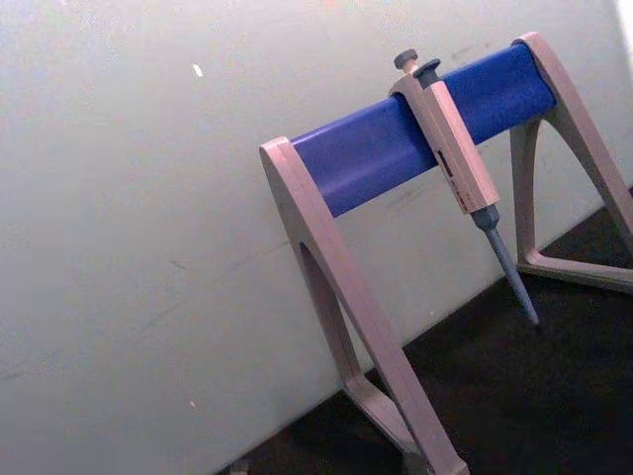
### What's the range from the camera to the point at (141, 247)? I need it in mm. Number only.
350

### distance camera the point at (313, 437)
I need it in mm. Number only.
354

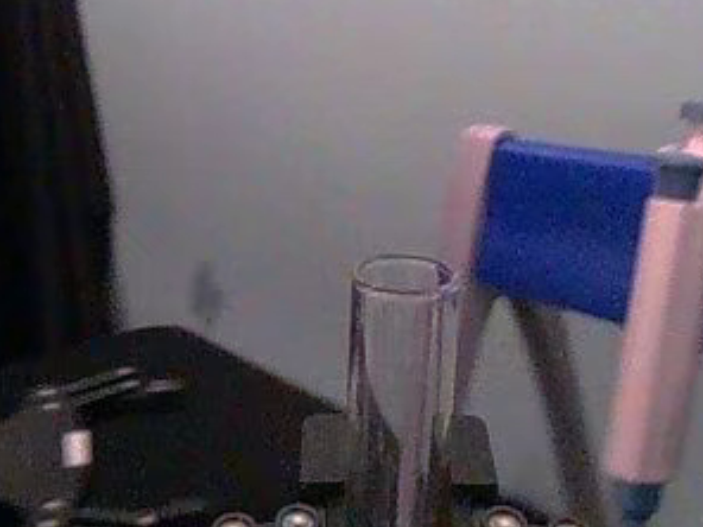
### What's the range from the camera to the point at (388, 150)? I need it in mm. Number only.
660

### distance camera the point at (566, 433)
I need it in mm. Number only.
521

